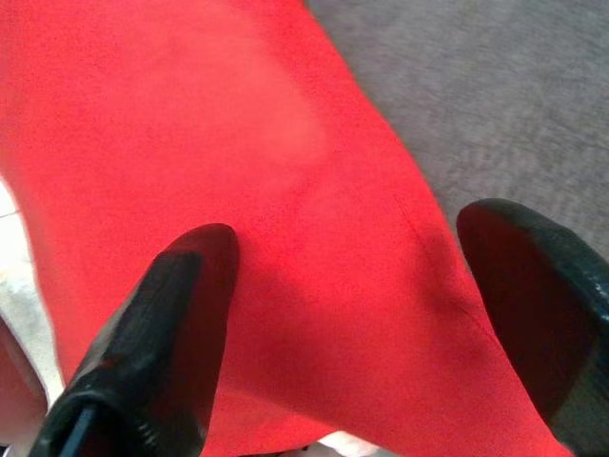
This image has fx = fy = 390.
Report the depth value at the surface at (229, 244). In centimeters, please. Estimated at 9.2 centimeters.
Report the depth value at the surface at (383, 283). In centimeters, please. Estimated at 10.9 centimeters.
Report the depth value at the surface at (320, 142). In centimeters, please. Estimated at 12.2 centimeters.
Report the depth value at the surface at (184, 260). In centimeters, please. Estimated at 7.2 centimeters.
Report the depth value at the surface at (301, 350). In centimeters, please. Estimated at 10.6 centimeters.
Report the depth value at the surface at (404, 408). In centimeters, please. Estimated at 10.2 centimeters.
